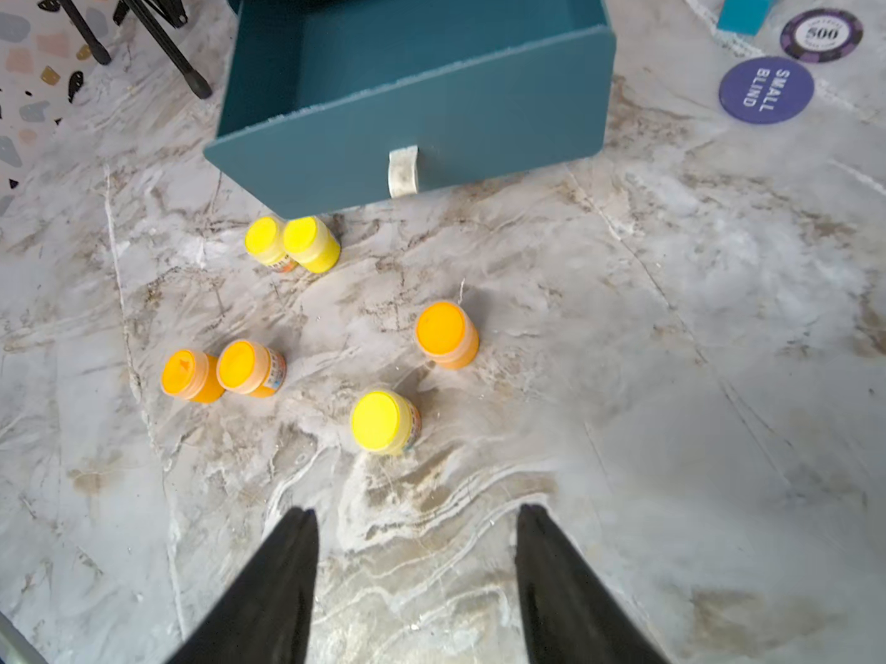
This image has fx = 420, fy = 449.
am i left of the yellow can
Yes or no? no
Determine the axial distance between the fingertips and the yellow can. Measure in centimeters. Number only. 11.9
